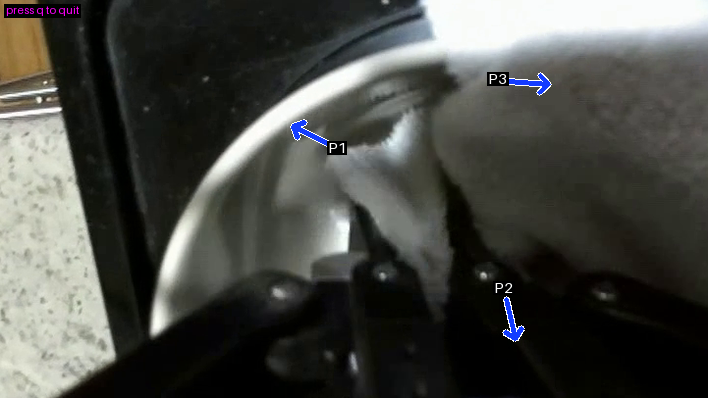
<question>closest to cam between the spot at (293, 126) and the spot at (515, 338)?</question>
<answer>the spot at (515, 338)</answer>
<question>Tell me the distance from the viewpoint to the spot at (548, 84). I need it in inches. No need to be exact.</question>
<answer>6 inches</answer>
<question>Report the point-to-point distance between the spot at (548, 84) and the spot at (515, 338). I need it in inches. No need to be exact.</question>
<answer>2 inches</answer>
